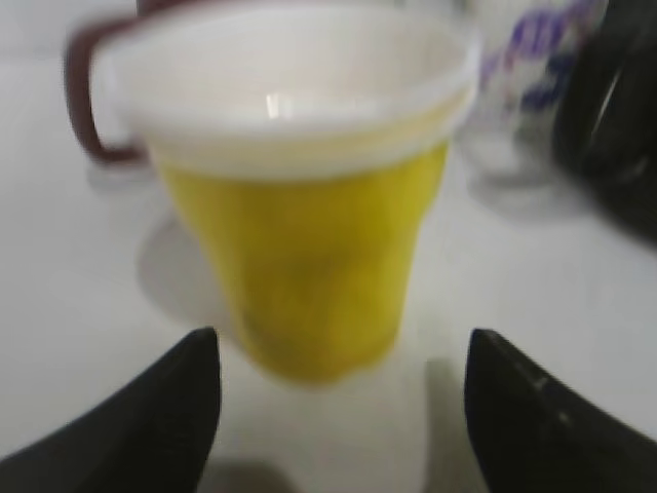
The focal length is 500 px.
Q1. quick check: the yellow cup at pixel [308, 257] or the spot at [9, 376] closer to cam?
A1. The yellow cup at pixel [308, 257].

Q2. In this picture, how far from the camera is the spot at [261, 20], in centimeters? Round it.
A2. 13 cm.

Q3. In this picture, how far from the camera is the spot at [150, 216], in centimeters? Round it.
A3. 20 cm.

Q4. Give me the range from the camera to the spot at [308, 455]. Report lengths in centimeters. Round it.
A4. 12 cm.

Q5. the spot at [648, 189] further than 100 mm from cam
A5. Yes.

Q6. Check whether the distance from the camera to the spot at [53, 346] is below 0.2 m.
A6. Yes.

